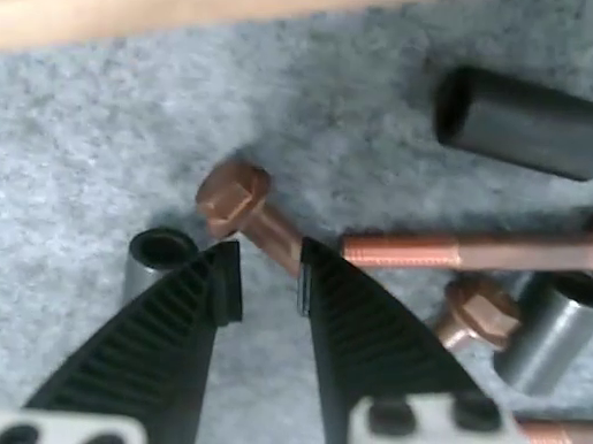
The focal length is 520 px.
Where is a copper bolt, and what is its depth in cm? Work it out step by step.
Location: (230, 197)
Opposite edges: (201, 185), (298, 232)
Size in the image = √((298 - 201)² + (232 - 185)²) = 108 px
True size ≈ 2.7 cm
Distance from the camera = focal length × true size / size in the image = 520 × 2.7 / 108 = 13.0 cm
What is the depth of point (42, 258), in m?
0.147
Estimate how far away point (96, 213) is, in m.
0.140
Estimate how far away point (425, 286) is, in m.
0.148
